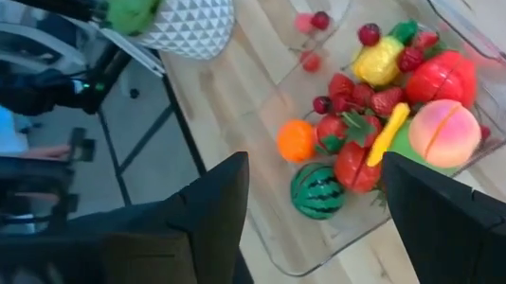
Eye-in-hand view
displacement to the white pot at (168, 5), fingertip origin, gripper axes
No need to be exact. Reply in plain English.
I can touch the white pot at (168, 5) with my fingertips by moving 174 millimeters to the left, 47 millimeters up and 328 millimeters forward.
